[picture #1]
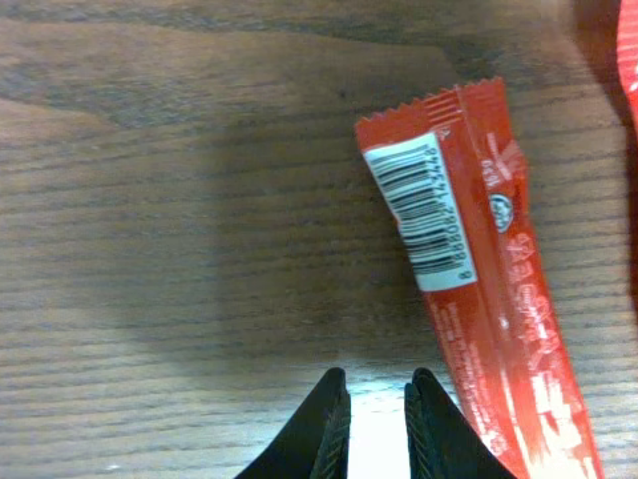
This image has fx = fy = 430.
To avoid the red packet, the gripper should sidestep left.
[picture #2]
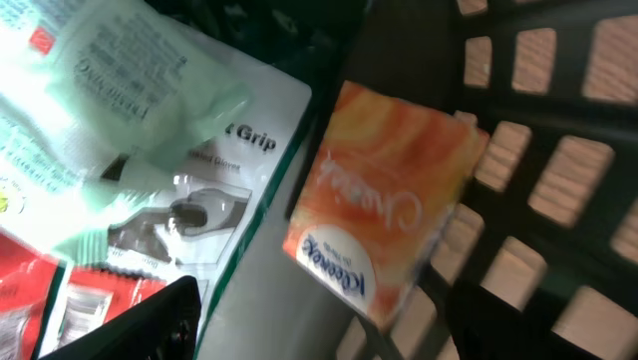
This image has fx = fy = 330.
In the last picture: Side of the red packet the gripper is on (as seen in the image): right
